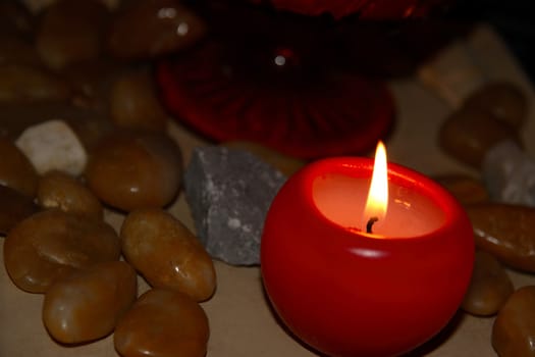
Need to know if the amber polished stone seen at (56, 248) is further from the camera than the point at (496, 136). No
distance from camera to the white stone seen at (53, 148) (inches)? 20.3
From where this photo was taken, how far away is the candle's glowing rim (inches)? 18.4
